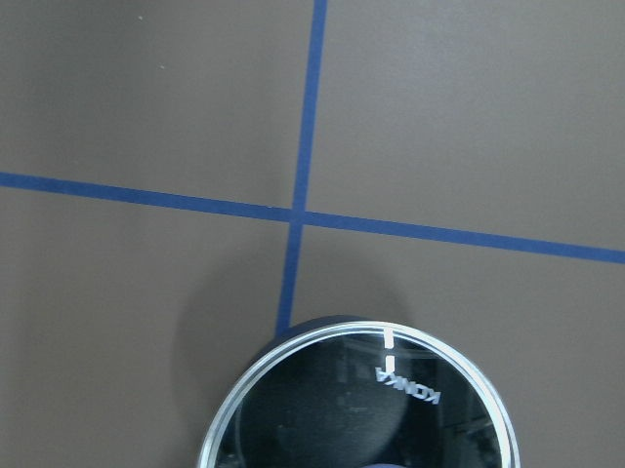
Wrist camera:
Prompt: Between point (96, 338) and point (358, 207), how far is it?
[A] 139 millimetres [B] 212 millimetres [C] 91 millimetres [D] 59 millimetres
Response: B

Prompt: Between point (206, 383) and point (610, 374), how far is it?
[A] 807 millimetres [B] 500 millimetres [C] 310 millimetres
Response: C

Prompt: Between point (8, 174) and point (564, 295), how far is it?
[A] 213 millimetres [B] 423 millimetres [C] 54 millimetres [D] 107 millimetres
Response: B

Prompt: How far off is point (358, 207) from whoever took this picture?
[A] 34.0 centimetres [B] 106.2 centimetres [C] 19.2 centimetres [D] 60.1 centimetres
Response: A

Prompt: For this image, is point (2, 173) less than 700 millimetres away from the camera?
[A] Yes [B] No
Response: A

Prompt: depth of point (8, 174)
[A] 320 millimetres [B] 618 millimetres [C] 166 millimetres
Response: A

